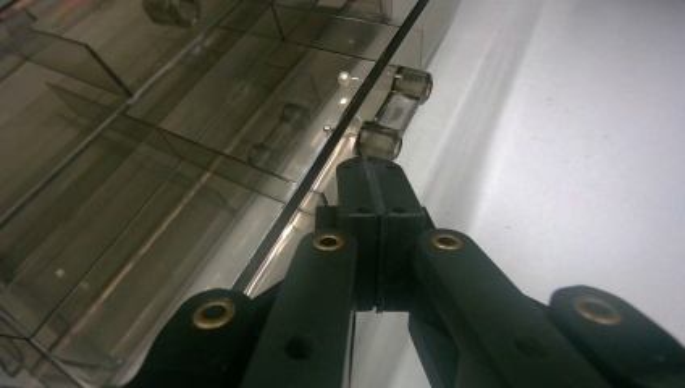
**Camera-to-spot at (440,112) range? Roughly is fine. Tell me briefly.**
The depth is 17 cm.

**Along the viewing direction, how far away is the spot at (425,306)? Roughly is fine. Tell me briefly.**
7 cm.

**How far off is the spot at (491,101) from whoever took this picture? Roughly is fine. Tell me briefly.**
It's roughly 17 cm from the lens.

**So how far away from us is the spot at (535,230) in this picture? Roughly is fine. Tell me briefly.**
The camera is 13 cm from the spot at (535,230).

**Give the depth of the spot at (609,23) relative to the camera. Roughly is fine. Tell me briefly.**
Approximately 18 cm.

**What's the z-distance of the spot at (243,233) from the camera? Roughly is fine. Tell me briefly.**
15 cm.

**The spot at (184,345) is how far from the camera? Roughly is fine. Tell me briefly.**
That's 5 cm.

